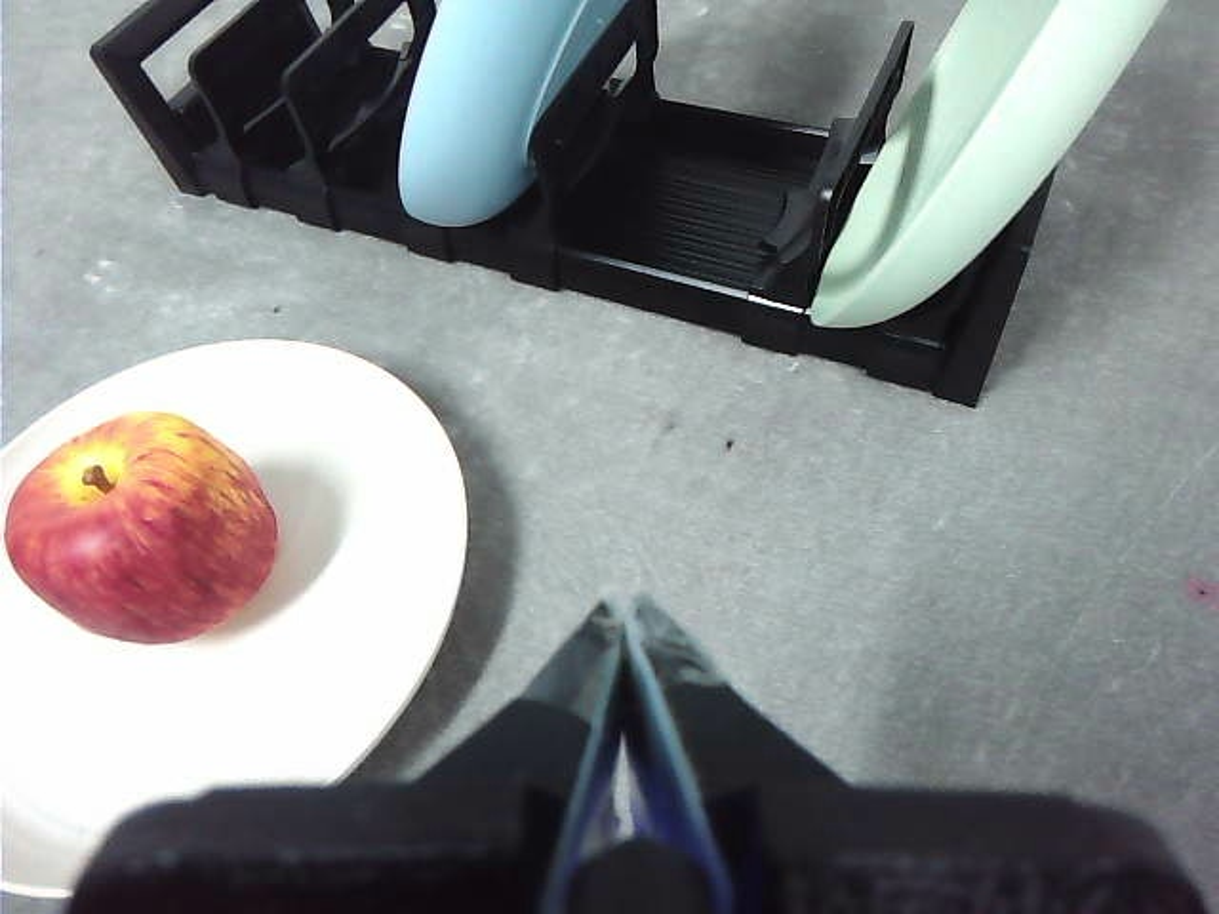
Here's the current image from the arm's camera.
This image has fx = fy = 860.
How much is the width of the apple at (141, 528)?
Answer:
7.2 centimetres
